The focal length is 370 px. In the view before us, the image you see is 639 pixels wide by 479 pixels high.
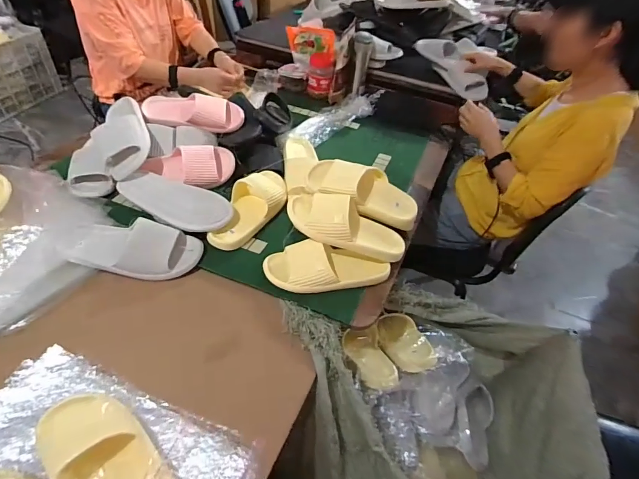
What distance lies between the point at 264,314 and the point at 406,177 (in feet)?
2.252

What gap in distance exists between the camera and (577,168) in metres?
0.943

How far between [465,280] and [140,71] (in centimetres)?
132.5

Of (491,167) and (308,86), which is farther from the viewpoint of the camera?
(308,86)

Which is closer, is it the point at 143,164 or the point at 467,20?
the point at 143,164

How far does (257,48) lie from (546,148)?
4.061ft

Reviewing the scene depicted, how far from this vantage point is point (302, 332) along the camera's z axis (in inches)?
26.71

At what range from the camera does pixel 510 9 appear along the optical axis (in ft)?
7.106

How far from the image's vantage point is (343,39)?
1324mm

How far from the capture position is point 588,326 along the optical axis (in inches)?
71.43

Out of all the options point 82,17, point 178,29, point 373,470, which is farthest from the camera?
point 178,29

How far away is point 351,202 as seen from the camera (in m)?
0.772

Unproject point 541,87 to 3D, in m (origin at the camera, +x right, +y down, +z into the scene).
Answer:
(0.775, -0.528, 1.287)

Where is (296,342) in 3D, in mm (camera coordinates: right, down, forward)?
(-42, 185, 662)

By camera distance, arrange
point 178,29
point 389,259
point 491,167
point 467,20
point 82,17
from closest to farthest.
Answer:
1. point 389,259
2. point 491,167
3. point 82,17
4. point 178,29
5. point 467,20

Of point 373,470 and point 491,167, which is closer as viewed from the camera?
point 373,470

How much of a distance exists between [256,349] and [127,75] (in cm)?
112.5

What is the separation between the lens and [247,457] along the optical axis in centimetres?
52.6

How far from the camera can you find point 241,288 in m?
0.743

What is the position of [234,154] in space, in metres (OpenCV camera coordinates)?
(-0.231, -0.231, 1.004)

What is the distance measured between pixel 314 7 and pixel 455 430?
185.5cm

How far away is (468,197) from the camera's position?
123.5cm

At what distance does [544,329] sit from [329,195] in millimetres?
509
